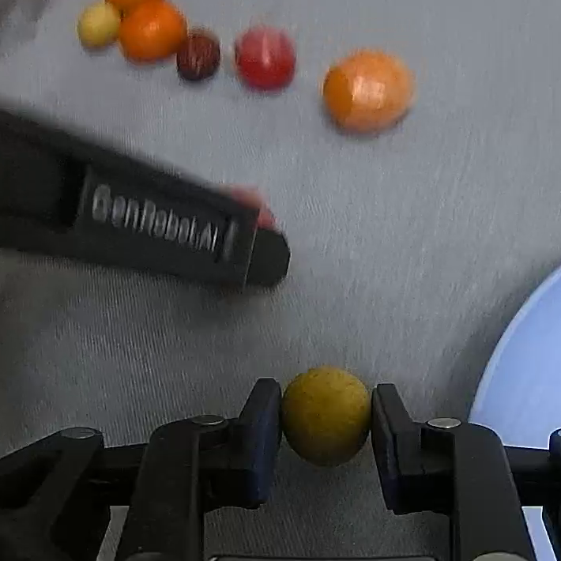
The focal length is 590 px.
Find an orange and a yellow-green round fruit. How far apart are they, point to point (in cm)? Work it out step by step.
Orange: pixel (155, 29), depth ~ 29.0 cm
Yellow-green round fruit: pixel (325, 407), depth ~ 13.0 cm
Difference across the image ~ 18.0 cm
Depth difference = 29.0 - 13.0 = 16.0 cm
Distance = sqrt(difference across the image**2 + depth difference**2) = sqrt(18.0**2 + 16.0**2) = 24.1 cm
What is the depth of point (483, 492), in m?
0.076
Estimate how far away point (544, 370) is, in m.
0.182
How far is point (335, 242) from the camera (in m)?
0.229
